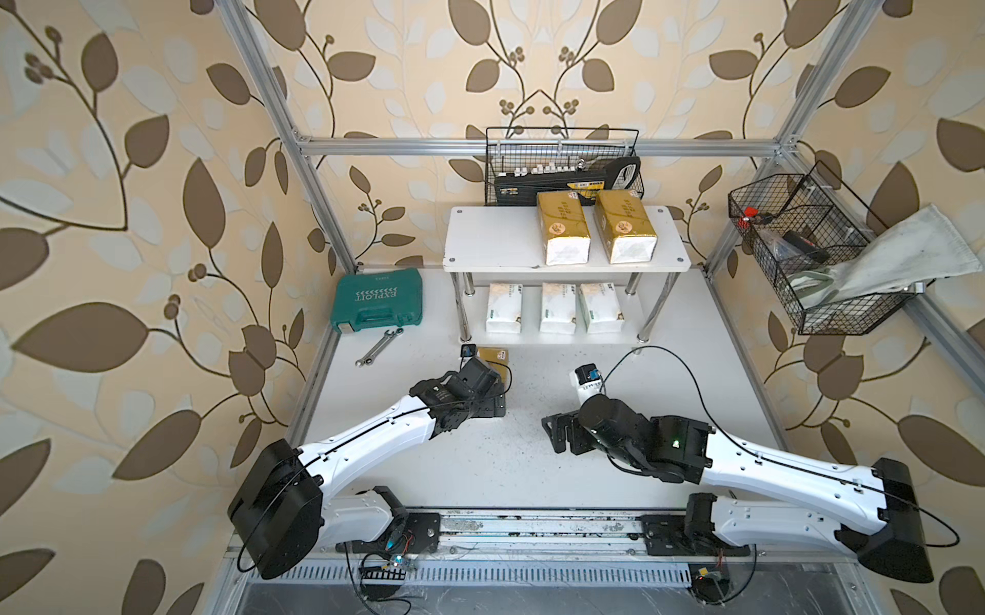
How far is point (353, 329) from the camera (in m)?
1.05
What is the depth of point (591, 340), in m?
0.98
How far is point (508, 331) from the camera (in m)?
0.98
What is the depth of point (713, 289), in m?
1.23
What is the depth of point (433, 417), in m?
0.56
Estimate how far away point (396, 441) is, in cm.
51.1
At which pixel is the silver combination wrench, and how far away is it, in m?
(367, 360), 1.012 m
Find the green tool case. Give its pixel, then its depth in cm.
(392, 298), 108.8 cm
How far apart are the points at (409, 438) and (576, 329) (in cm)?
56.6
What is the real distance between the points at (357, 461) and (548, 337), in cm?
60.6
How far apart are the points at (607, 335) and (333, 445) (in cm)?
70.6
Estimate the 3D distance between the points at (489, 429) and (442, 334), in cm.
30.7
